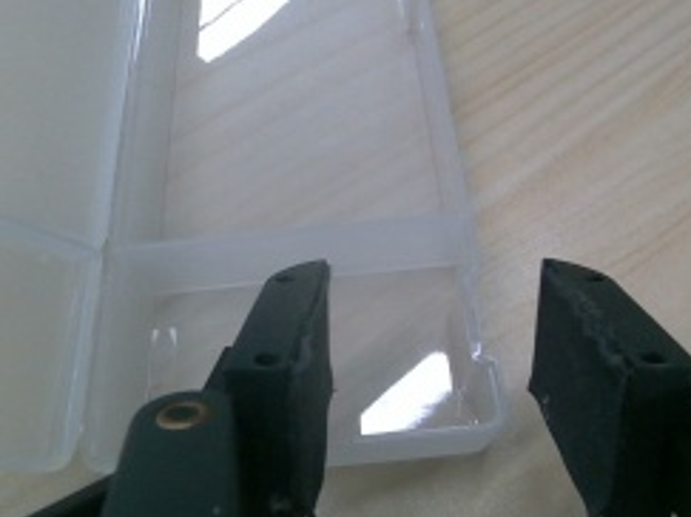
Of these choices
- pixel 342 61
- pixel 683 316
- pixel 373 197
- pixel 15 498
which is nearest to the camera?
pixel 15 498

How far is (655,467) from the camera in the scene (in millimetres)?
69

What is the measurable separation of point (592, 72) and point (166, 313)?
0.404ft

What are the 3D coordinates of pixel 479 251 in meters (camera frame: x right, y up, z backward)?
(0.030, 0.002, -0.138)

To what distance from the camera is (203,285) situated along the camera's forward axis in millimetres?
132

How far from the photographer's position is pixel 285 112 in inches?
6.35

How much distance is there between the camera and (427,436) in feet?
0.39

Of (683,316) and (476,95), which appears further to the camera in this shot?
(476,95)

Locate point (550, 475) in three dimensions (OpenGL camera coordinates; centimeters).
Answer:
(3.9, -4.1, -11.4)

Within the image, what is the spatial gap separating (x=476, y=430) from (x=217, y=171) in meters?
0.09

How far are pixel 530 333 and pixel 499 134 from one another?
0.175 ft

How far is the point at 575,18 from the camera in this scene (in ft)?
0.56

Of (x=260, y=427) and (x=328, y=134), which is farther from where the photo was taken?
(x=328, y=134)

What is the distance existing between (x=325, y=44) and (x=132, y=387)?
4.18 inches

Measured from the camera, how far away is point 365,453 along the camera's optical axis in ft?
0.39

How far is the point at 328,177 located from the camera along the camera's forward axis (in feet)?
0.49

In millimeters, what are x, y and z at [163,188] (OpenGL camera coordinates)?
(-43, 17, -149)

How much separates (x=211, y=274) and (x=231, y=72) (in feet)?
0.22

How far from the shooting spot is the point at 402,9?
0.18 m

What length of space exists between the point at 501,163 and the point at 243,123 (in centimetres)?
6.6

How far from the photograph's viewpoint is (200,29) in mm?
179

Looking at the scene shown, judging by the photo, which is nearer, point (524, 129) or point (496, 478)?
point (496, 478)

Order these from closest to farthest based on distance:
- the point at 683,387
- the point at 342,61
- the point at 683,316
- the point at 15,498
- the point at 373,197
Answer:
the point at 683,387 < the point at 15,498 < the point at 683,316 < the point at 373,197 < the point at 342,61
